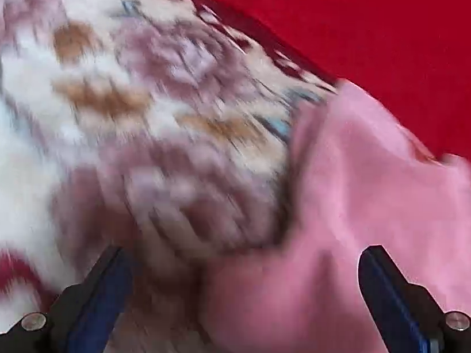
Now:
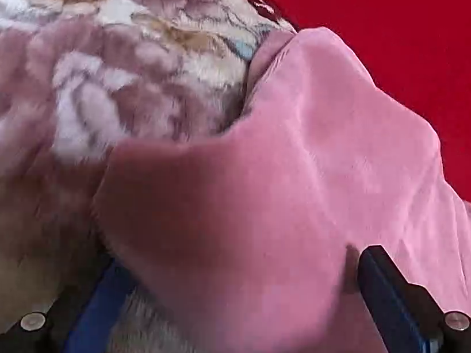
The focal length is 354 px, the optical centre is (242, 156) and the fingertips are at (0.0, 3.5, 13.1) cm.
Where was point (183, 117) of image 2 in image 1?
[245, 218]
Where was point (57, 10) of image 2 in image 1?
[110, 132]
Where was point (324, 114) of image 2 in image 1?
[360, 189]
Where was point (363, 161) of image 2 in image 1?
[397, 224]
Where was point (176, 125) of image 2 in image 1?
[241, 226]
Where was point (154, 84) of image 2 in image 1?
[215, 190]
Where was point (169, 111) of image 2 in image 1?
[233, 213]
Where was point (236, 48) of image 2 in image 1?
[273, 126]
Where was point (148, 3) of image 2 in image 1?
[186, 97]
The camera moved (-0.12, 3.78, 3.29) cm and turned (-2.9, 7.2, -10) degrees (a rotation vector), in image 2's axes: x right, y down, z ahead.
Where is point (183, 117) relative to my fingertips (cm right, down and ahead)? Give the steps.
Same point in image 1: (245, 218)
Lens distortion: small
With the camera's turn undone = (245, 218) rotated by (2.9, -7.2, 10) degrees = (191, 196)
Shift in y = 196 − 117 = 79 px
Pixels from centre = 196 − 156 = 40 px
Depth = (focal length × move down − pixels from centre × move ahead) / shift = (354 × 3.78 − 40 × 3.29) / 79 = (1338.12 − 131.6) / 79 = 1206.52 / 79 = 15.3 cm
Right of the camera = (x − centre x) × depth / focal length = (183 − 242) × 15.3 / 354 = -2.6 cm
Down from the camera = (y − centre y) × depth / focal length = (117 − 156) × 15.3 / 354 = -1.7 cm
From the fingertips = (right, down, depth) − fingertips = (-2.6, -1.7, 15.3) − (0.0, 3.5, 13.1) = (-2.6, -5.2, 2.2) cm
If I closed now, would that point be between the fingertips? no
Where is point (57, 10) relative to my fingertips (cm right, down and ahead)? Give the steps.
Same point in image 1: (110, 132)
Lens distortion: too large to triangulate
Depth by eye ≈ 15.4 cm
Right of the camera ≈ -9.6 cm
Down from the camera ≈ -7.6 cm
From the fingertips = (right, down, depth) − fingertips = (-9.6, -7.6, 15.4) − (0.0, 3.5, 13.1) = (-9.6, -11.1, 2.3) cm
If I closed now, would that point be between the fingertips? no
